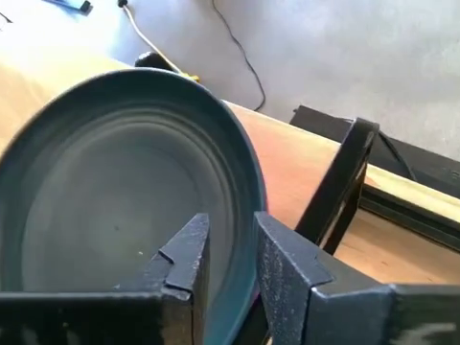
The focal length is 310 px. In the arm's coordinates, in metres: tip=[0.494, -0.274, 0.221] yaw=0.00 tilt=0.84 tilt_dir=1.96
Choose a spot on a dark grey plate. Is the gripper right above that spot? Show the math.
Dark grey plate: pixel (131, 157)
Spot straight below the gripper: (271, 254)
Offset right in the picture ~ -0.078 m
Offset up in the picture ~ 0.061 m
Picture right, in the arm's axes = (cos(yaw), sin(yaw)) = (cos(0.00), sin(0.00)) = (1.000, 0.000)
Picture up, in the arm's axes = (-sin(yaw), cos(yaw)) = (0.000, 1.000)
Move = offset right * picture right + offset up * picture up = -0.078 * (1.000, 0.000) + 0.061 * (0.000, 1.000) = (-0.078, 0.061) m
Goal = tip + move = (0.494, -0.274) + (-0.078, 0.061) = (0.416, -0.213) m
Length of the move = sqrt((-0.078)**2 + 0.061**2) = 0.099 m
Lined up (within 0.02 m)? 0.099 >= 0.02, so no
